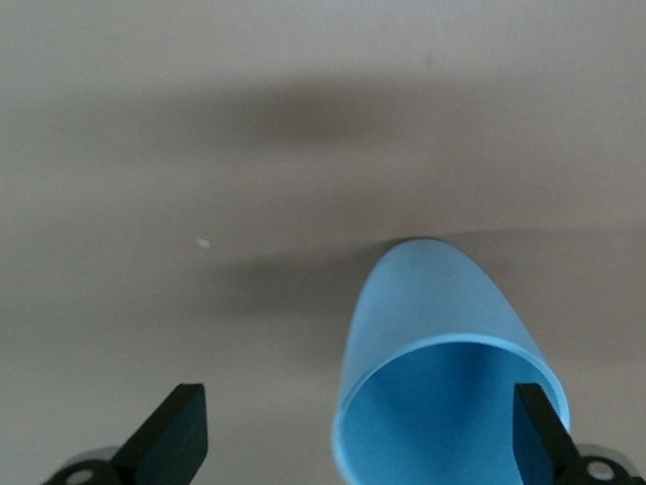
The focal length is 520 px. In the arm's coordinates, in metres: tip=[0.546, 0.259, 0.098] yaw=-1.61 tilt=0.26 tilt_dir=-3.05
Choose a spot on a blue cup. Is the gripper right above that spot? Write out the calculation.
Blue cup: pixel (431, 443)
Spot straight below the gripper: (362, 371)
Error right in the picture ≈ 0.026 m
Error up in the picture ≈ -0.053 m
Picture right, in the arm's axes = (cos(yaw), sin(yaw)) = (cos(-1.61), sin(-1.61)) = (-0.039, -0.999)
Picture up, in the arm's axes = (-sin(yaw), cos(yaw)) = (0.999, -0.039)
Move = error right * picture right + error up * picture up = 0.026 * (-0.039, -0.999) + (-0.053) * (0.999, -0.039) = (-0.054, -0.024) m
Goal = tip + move = (0.546, 0.259) + (-0.054, -0.024) = (0.492, 0.235) m
Distance to move = sqrt((-0.054)^2 + (-0.024)^2) = 0.059 m
Lined up (within 0.02 m)? 0.059 >= 0.02, so no
